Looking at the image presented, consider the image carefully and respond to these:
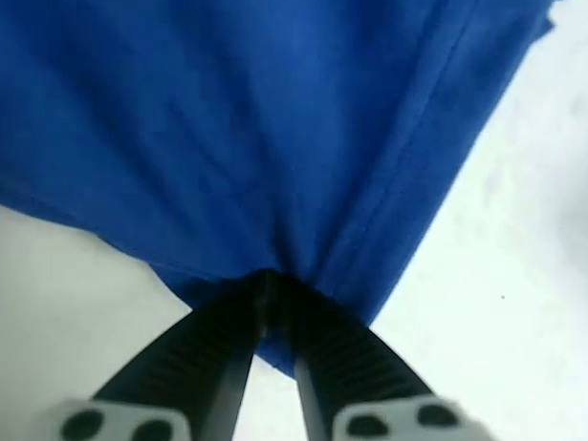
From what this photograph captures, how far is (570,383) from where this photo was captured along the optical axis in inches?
5.44

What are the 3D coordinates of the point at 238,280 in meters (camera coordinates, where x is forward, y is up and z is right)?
(0.126, -0.017, -0.016)

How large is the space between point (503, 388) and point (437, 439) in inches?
3.27

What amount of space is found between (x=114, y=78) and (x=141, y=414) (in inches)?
3.29

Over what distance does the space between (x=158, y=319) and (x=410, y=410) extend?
8.2 cm

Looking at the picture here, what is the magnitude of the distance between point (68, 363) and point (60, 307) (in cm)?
1.8

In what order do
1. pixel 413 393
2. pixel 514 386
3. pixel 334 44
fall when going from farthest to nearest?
pixel 514 386 > pixel 334 44 > pixel 413 393

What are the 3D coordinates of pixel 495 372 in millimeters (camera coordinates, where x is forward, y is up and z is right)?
(136, -48, 64)

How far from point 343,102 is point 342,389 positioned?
0.237 feet

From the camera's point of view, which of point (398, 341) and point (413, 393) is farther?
point (398, 341)

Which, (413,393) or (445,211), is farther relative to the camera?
(445,211)

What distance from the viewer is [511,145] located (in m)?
0.123

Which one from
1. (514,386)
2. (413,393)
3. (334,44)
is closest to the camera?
(413,393)

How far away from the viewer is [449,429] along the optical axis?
0.236 ft

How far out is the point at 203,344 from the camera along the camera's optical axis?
100mm

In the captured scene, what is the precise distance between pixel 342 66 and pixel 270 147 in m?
0.029

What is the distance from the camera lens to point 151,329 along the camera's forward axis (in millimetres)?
131

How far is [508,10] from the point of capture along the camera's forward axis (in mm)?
109

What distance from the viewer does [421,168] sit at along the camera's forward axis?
0.118 m

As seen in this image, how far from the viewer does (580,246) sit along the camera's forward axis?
129 millimetres

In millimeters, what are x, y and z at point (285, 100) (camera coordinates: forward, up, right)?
(115, 32, -2)

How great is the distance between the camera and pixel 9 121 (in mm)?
113
